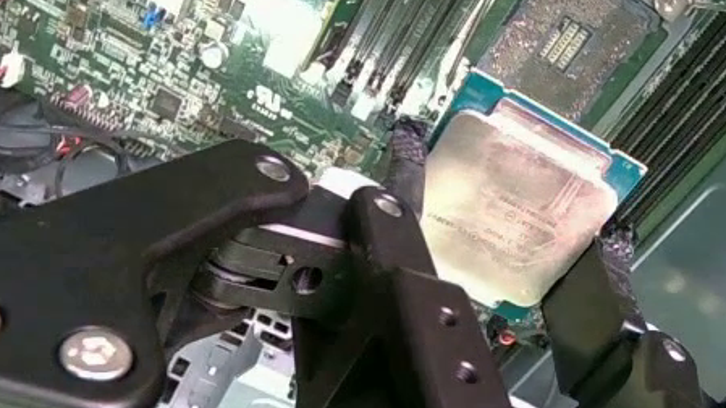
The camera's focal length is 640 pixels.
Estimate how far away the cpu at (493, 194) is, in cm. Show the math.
Real size ≈ 4.1 cm
Edge pixels: (428, 156), (584, 246)
Apparent size = √((584 − 428)² + (246 − 156)²) = 180 px
Distance = focal length × real size ÷ apparent size = 640 × 4.1 ÷ 180 = 14.6 cm
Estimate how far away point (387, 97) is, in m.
0.269
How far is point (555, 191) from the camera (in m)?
0.140
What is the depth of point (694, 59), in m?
0.258
